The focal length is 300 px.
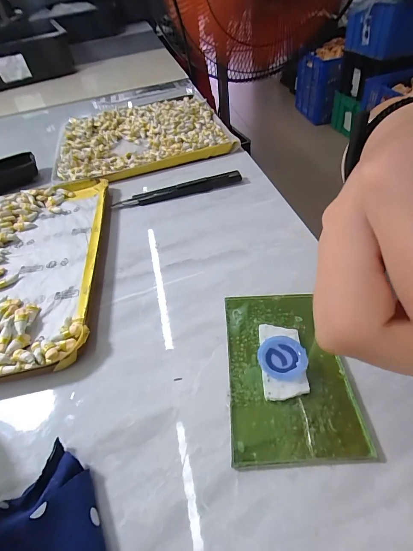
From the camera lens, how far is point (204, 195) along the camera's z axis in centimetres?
32.3

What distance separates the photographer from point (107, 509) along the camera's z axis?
0.143 metres

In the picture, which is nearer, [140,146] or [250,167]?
[250,167]

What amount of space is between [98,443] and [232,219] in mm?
212

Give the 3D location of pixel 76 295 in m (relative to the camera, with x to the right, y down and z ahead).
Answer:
(-0.106, 0.016, 0.240)

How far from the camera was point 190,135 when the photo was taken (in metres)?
0.417

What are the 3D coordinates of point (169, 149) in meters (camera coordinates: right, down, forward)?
(-0.049, -0.166, 0.389)

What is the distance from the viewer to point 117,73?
2.766 feet

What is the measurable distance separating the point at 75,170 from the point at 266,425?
1.176ft

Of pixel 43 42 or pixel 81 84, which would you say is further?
pixel 81 84

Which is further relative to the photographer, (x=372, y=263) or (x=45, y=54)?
(x=45, y=54)

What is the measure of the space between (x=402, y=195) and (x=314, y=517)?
5.51 inches

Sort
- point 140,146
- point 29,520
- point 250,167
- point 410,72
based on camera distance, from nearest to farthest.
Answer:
point 29,520
point 250,167
point 140,146
point 410,72

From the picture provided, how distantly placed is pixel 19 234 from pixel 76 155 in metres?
0.148

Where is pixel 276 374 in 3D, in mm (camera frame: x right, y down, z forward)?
(40, 57, 171)

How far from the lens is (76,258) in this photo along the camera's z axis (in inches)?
10.71

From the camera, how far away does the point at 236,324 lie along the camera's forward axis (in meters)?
0.201

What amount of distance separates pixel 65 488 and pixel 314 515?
115 millimetres

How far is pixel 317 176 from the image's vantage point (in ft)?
6.378

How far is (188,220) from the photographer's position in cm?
29.5

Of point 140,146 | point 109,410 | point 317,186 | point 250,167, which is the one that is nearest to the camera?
point 109,410

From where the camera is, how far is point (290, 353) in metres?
0.178

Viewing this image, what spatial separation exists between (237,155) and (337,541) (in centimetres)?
36.8
